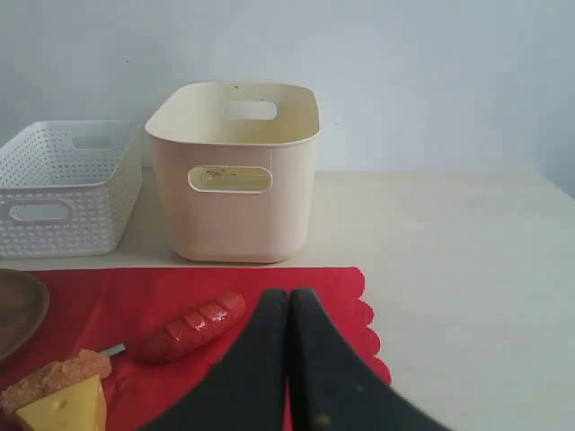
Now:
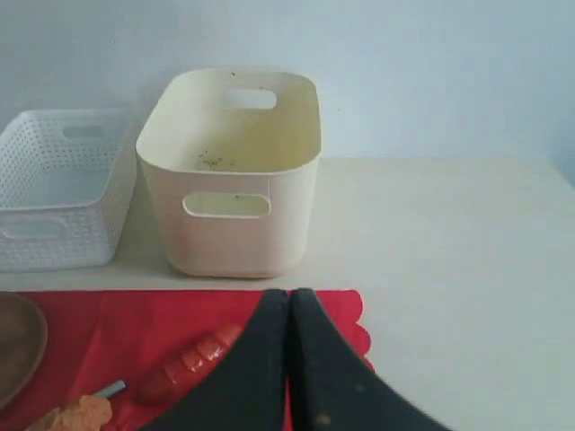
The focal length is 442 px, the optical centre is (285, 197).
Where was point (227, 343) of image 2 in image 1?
[230, 308]
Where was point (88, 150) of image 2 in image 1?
[96, 159]
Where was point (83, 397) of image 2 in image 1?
[82, 350]
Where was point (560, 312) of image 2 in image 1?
[560, 291]
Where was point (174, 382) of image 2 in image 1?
[177, 339]
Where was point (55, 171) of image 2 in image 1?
[62, 180]
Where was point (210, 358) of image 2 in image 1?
[213, 319]
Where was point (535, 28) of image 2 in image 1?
[512, 44]
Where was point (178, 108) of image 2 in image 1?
[184, 113]
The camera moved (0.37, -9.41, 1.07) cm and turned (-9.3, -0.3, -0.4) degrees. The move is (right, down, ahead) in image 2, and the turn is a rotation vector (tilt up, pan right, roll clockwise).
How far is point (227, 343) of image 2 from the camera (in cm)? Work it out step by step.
Match in image 1: (230, 308)
Lens distortion: small
With the camera's turn undone = (230, 308) rotated by (9.3, 0.3, 0.4) degrees = (233, 234)
Disparity in y = 234 - 343 = -109 px
Pixels from centre = 234 - 197 = 37 px
Depth = (focal length * move down - pixels from centre * move ahead) / disparity = (442 * (-9.41) - 37 * 1.07) / (-109) = (-4159.22 - 39.59) / (-109) = -4198.81 / (-109) = 38.5 cm
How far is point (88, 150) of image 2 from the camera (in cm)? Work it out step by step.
Match in image 1: (96, 159)
Lens distortion: small
With the camera's turn undone = (96, 159) rotated by (9.3, 0.3, 0.4) degrees = (94, 84)
Disparity in y = 84 - 150 = -66 px
Pixels from centre = 84 - 197 = -113 px
Depth = (focal length * move down - pixels from centre * move ahead) / disparity = (442 * (-9.41) - (-113) * 1.07) / (-66) = (-4159.22 - (-120.91)) / (-66) = -4038.31 / (-66) = 61.2 cm
